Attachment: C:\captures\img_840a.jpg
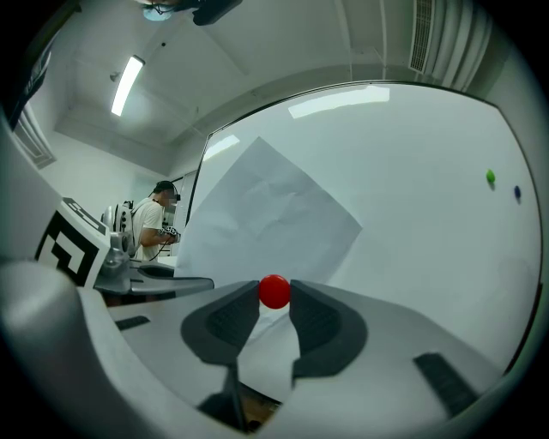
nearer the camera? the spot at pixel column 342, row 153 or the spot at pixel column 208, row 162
the spot at pixel column 342, row 153

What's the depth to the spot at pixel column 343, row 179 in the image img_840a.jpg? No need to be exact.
21 cm

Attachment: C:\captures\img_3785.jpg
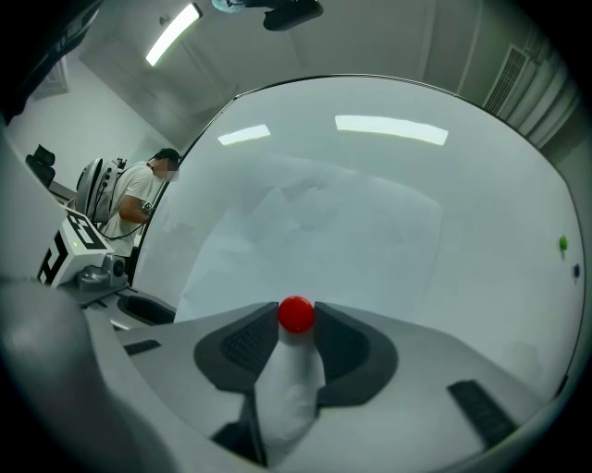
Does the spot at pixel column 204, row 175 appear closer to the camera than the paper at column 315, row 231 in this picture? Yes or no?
no

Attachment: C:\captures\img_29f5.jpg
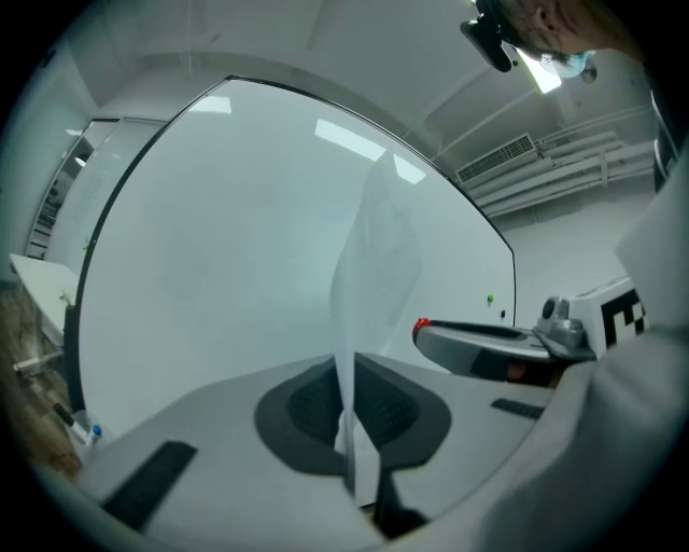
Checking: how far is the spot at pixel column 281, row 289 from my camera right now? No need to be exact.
18 cm

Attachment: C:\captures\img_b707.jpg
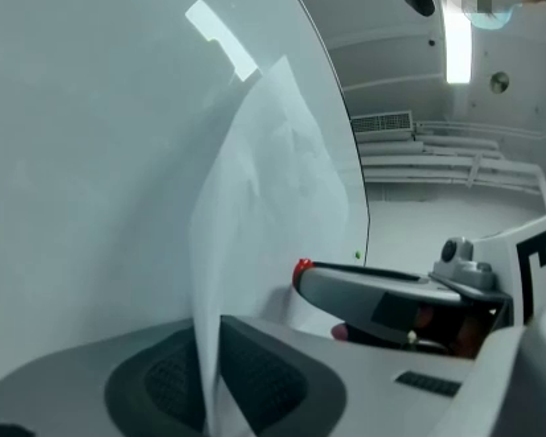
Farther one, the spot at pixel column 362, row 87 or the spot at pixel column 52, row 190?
the spot at pixel column 362, row 87

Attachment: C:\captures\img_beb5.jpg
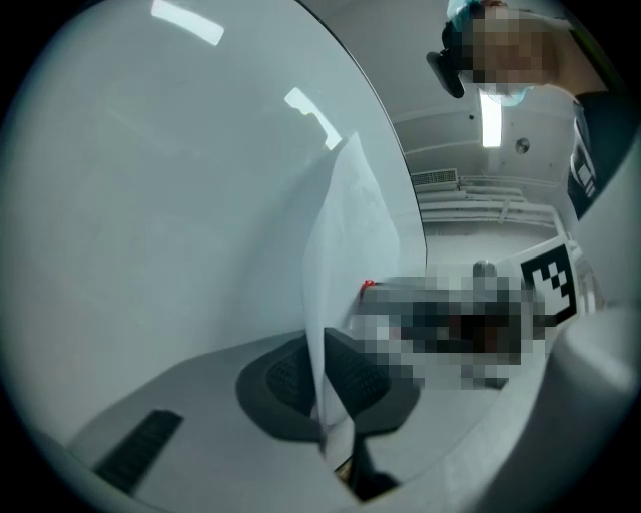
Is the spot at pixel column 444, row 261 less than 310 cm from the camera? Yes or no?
yes

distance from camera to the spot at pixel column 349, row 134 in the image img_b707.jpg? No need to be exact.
49 cm

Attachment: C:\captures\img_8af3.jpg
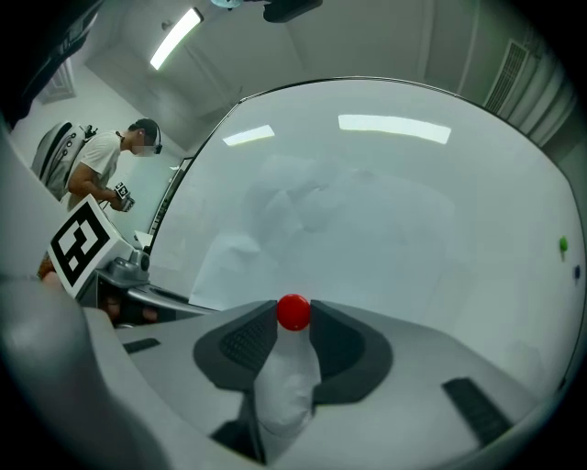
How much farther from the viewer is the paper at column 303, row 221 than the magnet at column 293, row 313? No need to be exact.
3 cm

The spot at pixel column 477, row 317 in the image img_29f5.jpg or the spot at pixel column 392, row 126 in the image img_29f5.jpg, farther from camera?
the spot at pixel column 392, row 126 in the image img_29f5.jpg

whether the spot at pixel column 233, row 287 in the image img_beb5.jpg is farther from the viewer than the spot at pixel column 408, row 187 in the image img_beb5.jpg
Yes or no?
no

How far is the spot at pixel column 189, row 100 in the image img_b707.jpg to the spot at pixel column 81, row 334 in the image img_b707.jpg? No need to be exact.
13 cm

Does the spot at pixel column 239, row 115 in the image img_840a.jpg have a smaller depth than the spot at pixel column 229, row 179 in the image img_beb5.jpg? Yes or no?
no

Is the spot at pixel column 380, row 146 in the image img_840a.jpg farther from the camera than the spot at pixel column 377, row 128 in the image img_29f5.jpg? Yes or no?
no

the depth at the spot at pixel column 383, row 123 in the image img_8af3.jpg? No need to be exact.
15 cm

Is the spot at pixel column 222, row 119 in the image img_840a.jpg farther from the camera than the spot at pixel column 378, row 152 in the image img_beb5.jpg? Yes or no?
yes

